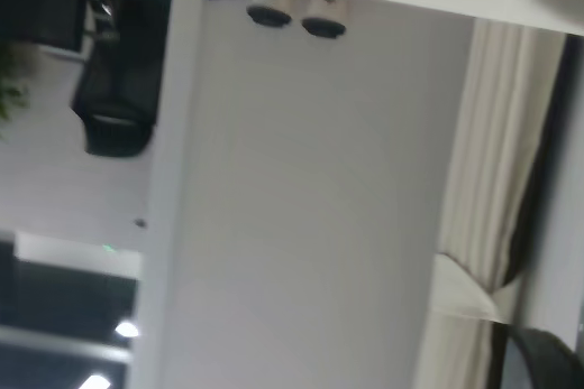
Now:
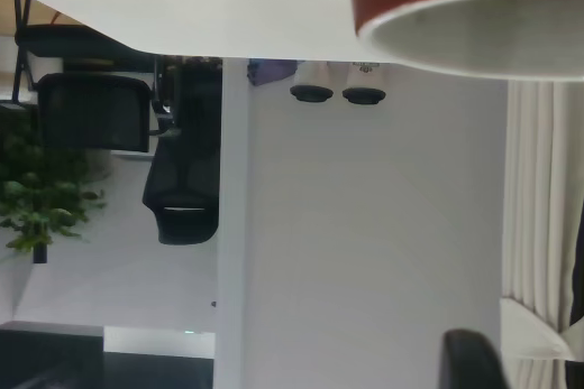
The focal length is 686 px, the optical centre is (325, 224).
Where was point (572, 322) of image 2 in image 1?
[502, 284]
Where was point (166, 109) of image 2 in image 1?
[106, 9]
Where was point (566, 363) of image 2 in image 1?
[492, 324]
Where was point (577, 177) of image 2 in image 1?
[530, 142]
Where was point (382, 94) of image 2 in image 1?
[342, 28]
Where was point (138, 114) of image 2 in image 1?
[75, 11]
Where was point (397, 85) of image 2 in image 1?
[359, 21]
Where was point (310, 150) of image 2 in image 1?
[261, 78]
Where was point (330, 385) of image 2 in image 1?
[255, 321]
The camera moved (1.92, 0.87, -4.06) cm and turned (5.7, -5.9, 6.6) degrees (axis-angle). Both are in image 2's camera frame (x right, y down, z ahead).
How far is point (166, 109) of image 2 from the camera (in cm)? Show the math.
Same point in image 1: (106, 9)
Lens distortion: small
With the camera's turn undone = (106, 9) rotated by (-5.7, 5.9, -6.6) degrees = (168, 108)
Parallax in x = 168 - 166 = 2 px, too small to triangulate
Estimated depth ≈ 220.1 cm
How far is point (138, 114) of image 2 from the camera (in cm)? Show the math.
Same point in image 1: (75, 11)
Lens distortion: small
With the camera's turn undone = (75, 11) rotated by (-5.7, 5.9, -6.6) degrees = (140, 114)
Parallax in x = 140 - 138 = 2 px, too small to triangulate
Estimated depth ≈ 222.8 cm
